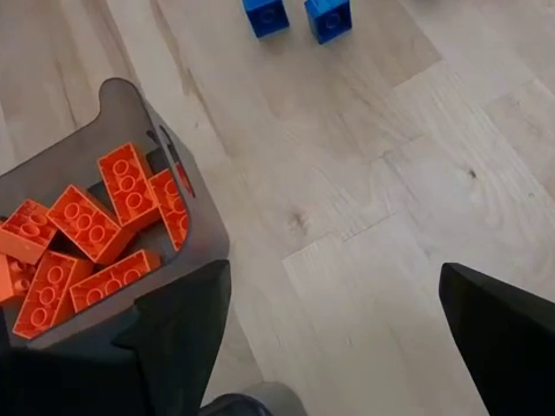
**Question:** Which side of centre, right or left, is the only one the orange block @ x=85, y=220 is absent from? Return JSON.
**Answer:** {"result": "right"}

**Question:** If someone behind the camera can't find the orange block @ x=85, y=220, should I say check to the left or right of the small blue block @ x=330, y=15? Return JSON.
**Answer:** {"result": "left"}

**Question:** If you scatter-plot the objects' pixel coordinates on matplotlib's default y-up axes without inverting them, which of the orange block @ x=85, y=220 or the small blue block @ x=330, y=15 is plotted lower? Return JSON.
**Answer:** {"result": "the small blue block"}

